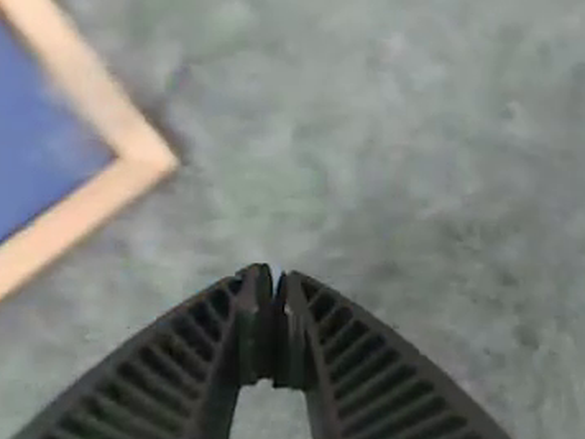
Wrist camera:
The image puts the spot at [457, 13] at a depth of 20.6cm.
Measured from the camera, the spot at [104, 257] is 18.9cm away.
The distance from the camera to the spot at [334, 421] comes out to 9.5cm.
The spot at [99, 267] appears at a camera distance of 18.9cm.
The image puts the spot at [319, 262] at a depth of 19.6cm.
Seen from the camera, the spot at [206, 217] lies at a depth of 19.3cm.
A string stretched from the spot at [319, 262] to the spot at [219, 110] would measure 4.8cm.
